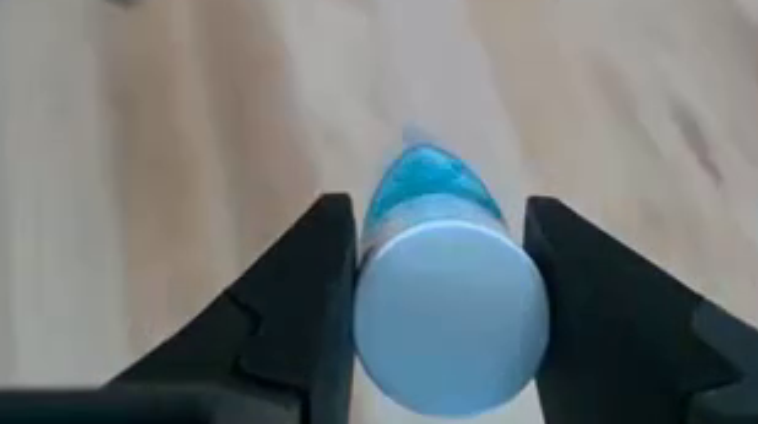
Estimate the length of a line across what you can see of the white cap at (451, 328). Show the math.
Real size ≈ 2.2 cm
Opposite edges: (451, 219), (451, 415)
Apparent size = 415 − 219 = 196 px
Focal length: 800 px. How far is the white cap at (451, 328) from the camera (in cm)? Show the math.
Distance from the camera = focal length × real size / apparent size = 800 × 2.2 / 196 = 9.0 cm
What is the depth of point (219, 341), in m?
0.07
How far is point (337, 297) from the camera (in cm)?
7.6
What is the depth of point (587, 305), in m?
0.08
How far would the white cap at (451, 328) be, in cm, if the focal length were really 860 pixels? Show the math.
Distance from the camera = focal length × real size / apparent size = 860 × 2.2 / 196 = 9.7 cm
